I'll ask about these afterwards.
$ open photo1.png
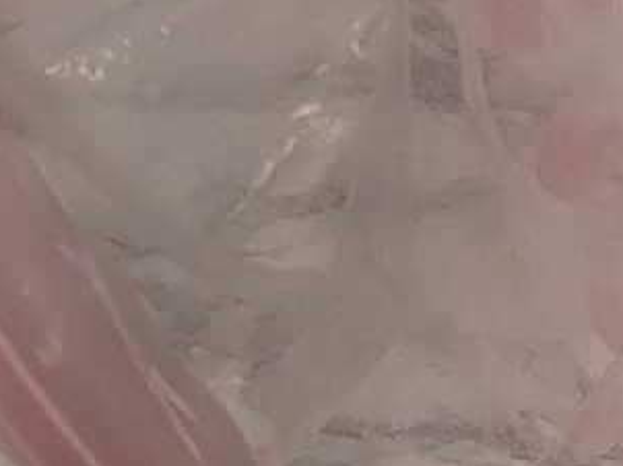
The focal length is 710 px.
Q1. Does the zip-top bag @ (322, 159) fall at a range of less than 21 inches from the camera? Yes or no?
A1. yes

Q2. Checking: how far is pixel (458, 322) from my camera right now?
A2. about 11.6 inches

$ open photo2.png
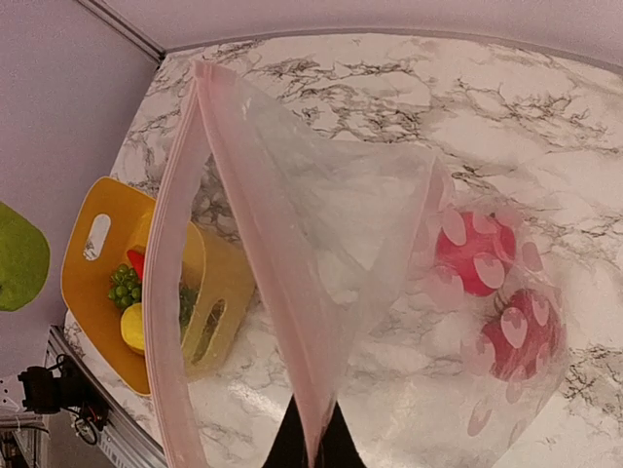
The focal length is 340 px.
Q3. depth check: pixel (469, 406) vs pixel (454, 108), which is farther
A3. pixel (454, 108)

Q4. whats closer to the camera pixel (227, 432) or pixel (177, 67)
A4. pixel (227, 432)

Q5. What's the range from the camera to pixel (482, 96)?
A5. about 13.5 inches

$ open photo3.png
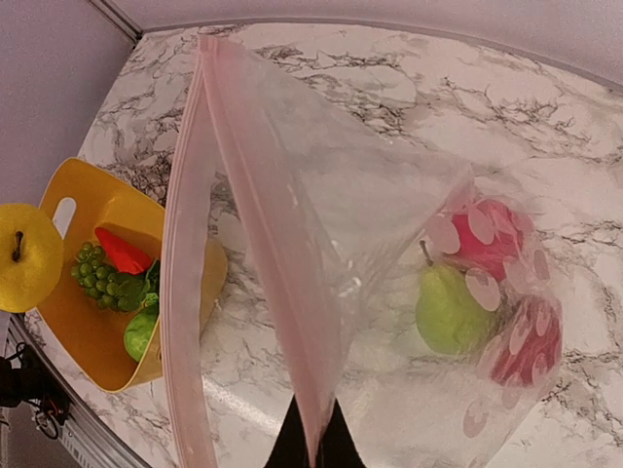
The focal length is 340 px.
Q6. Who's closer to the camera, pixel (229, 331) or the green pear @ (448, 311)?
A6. the green pear @ (448, 311)

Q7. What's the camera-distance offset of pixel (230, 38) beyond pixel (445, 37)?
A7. about 5.0 inches

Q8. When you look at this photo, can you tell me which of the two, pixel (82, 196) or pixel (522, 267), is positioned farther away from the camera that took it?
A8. pixel (82, 196)

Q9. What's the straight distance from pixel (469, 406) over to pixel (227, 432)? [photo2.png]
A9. about 11.9 inches

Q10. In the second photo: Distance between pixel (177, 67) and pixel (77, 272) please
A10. about 18.4 inches

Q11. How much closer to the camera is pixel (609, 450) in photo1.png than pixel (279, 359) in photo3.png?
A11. 2.4 inches

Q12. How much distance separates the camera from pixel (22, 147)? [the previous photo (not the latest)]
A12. about 20.2 inches

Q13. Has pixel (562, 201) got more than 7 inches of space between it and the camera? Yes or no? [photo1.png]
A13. yes

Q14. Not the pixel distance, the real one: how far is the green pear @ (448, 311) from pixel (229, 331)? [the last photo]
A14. about 9.6 inches

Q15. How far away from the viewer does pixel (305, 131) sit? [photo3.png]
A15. about 15.5 inches

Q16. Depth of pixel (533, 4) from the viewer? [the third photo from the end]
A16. about 12.1 inches

